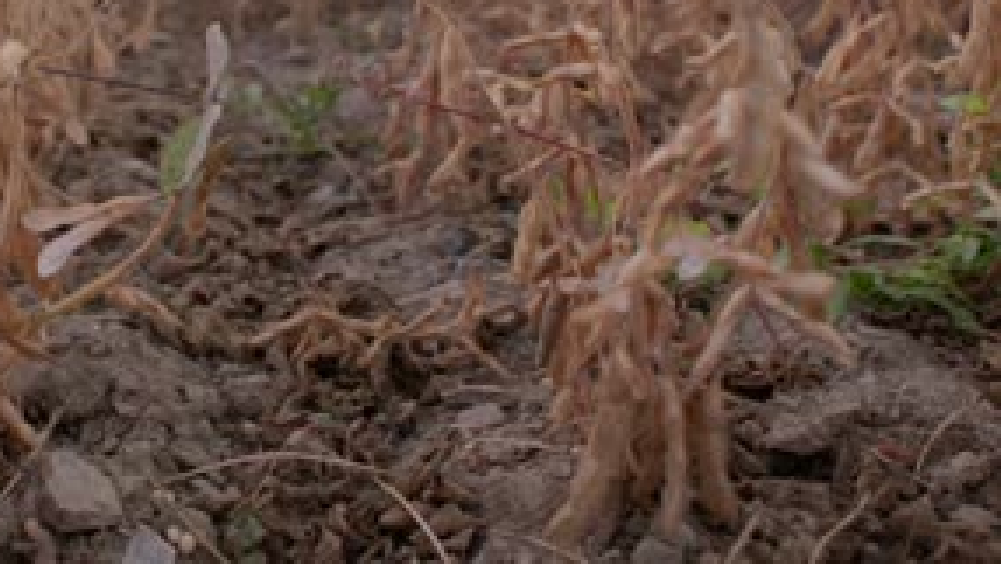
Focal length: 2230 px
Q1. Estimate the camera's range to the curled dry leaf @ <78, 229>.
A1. 1.31 m

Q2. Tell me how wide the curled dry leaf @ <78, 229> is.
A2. 0.02 m

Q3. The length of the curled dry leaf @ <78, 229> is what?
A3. 0.08 m

